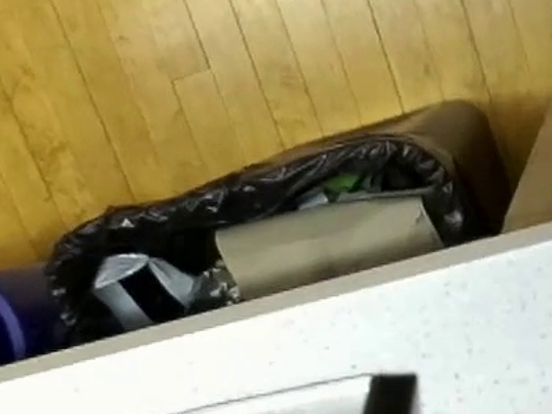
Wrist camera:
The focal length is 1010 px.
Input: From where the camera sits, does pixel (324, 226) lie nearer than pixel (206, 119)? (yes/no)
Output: yes
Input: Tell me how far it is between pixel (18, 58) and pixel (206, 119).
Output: 0.9 feet
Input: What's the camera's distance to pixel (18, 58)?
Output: 5.0 feet
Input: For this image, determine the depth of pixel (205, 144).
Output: 4.9 feet
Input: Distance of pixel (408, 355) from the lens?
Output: 1.6 feet
